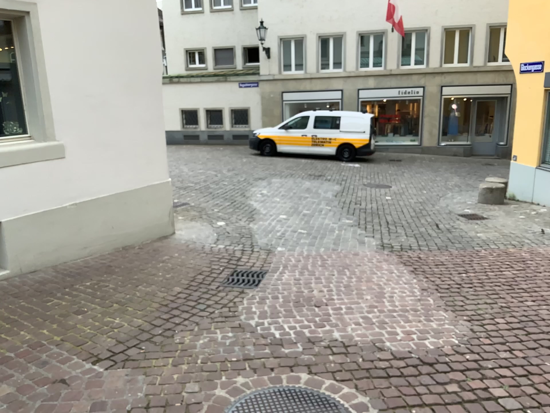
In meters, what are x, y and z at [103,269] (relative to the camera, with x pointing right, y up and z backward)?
(-1.79, -0.66, -4.92)

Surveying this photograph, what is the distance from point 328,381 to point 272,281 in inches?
74.1

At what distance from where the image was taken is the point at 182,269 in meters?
4.98

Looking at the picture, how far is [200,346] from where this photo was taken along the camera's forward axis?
128 inches

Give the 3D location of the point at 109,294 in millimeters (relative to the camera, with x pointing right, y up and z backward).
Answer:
(-1462, -799, -4191)

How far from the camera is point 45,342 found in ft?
10.7

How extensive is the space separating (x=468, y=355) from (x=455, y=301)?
109 centimetres

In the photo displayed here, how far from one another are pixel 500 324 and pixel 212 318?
2.30m

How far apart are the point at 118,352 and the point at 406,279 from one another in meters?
2.95

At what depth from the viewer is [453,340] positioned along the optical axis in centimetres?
339

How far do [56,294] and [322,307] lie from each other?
7.83 ft

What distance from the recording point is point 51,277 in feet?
15.2

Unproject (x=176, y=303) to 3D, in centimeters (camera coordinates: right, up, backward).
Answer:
(-83, -85, -404)

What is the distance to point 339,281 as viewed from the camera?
4668 millimetres

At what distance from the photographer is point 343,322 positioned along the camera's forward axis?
3.69 metres

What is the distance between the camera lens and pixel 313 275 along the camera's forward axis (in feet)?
16.0

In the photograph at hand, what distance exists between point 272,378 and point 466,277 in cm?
291

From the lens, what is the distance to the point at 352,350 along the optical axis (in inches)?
127
